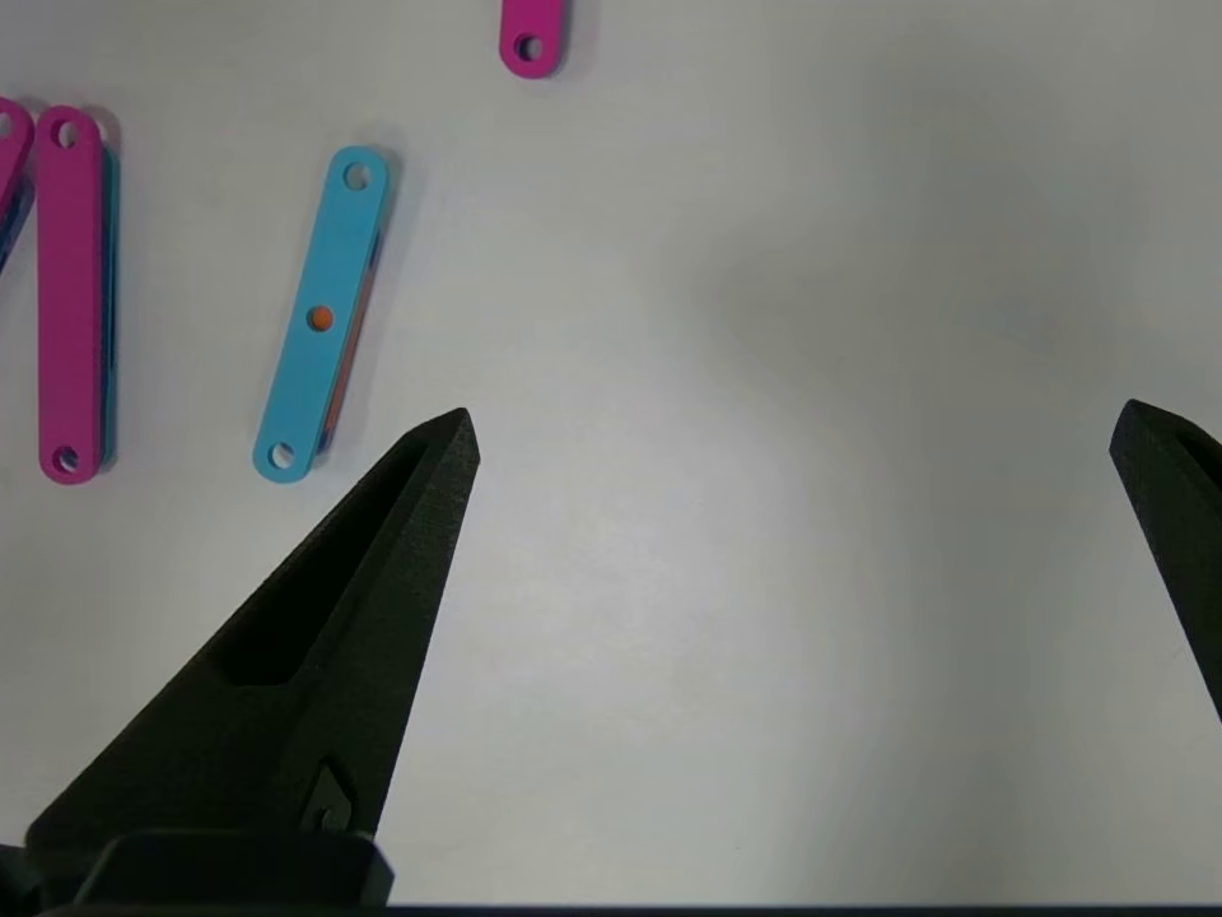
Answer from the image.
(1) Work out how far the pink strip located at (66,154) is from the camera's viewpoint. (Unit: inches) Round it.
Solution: Roughly 11 in.
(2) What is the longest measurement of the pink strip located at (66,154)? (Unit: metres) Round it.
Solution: close to 0.13 m
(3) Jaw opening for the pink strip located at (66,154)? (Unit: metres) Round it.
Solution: Around 0.02 m across.
